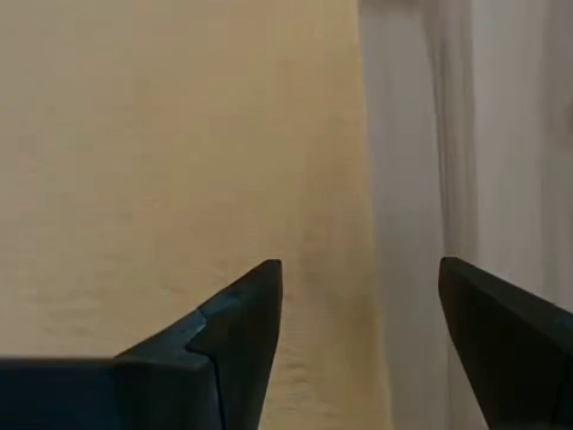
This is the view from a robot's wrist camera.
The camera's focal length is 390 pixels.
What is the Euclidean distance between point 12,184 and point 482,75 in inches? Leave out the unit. 7
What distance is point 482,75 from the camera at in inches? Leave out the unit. 5
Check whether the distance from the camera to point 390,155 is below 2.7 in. nope
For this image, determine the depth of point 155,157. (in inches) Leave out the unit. 5
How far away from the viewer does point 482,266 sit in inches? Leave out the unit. 6
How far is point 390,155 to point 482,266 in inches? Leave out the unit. 2
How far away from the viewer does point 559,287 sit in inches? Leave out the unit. 6
